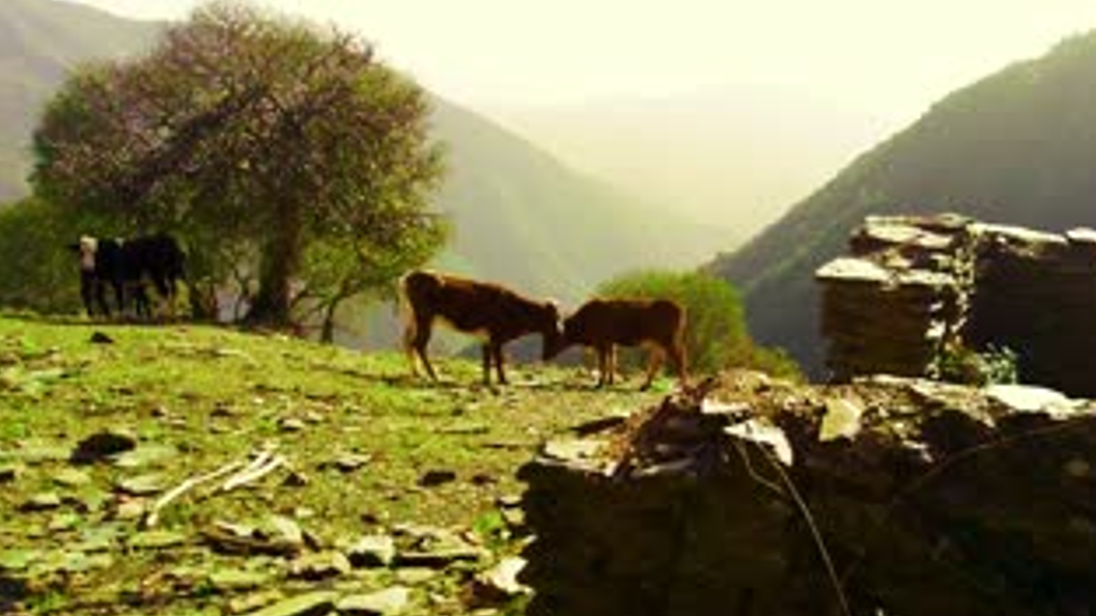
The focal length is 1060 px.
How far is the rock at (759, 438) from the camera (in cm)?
575.8
